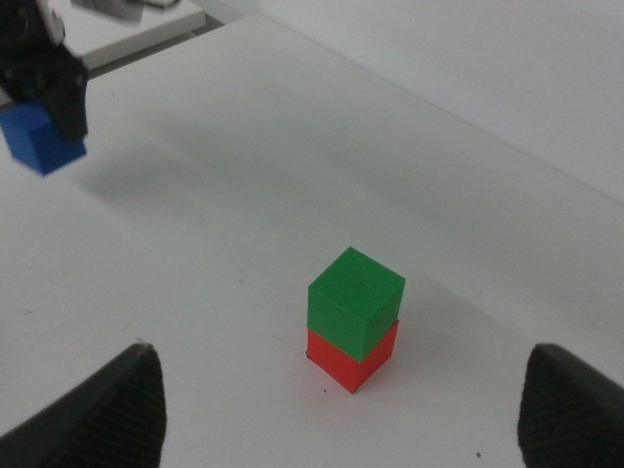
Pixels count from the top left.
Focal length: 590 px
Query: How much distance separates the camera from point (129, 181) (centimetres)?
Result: 63 cm.
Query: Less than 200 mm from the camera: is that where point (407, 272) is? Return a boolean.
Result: False
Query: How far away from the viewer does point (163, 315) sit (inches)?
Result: 20 in.
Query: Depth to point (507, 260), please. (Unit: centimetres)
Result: 57 cm.
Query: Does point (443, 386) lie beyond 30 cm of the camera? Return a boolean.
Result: True
